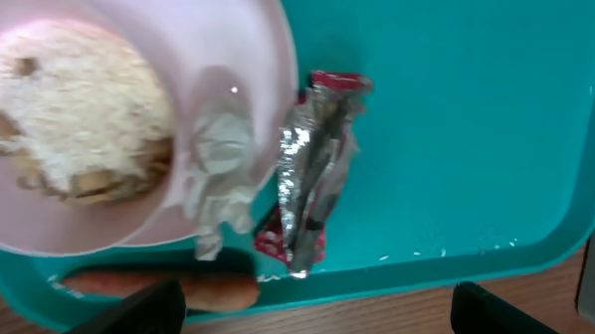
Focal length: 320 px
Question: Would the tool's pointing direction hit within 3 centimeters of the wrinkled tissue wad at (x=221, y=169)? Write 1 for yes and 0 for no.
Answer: 0

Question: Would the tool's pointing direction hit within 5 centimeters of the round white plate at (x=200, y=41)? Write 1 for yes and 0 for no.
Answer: 0

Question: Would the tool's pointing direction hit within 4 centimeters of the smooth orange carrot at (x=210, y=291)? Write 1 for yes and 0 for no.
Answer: 0

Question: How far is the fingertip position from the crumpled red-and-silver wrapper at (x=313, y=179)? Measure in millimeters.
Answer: ~84 millimeters

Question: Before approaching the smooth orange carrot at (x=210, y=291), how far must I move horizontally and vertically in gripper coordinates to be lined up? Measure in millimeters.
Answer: left: 69 millimeters, down: 83 millimeters

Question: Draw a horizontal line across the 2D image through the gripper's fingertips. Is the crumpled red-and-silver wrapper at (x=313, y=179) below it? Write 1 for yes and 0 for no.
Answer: 0

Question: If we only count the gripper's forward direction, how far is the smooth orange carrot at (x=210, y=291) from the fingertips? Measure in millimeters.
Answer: ~83 millimeters

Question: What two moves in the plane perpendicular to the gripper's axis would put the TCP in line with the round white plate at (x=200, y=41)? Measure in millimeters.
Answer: left: 64 millimeters, up: 63 millimeters

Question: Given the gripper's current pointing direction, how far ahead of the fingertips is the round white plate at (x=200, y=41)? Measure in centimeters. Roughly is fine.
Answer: ~12 centimeters

